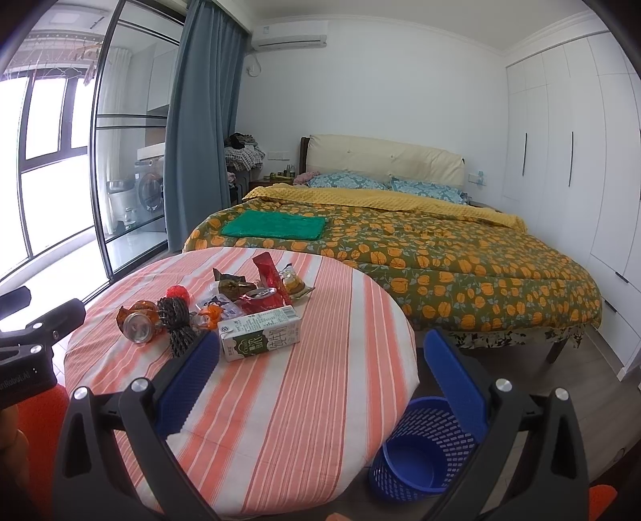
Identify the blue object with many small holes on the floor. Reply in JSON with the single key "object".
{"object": "plastic basket"}

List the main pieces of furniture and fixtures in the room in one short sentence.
The room has a bed, a round table, white wardrobes, a wall-mounted air conditioner and a blue-grey curtain.

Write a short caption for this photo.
Bedroom with a cluttered round table

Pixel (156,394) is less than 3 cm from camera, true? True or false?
False

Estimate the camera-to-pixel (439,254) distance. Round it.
74 cm

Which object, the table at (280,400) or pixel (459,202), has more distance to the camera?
Pixel (459,202)

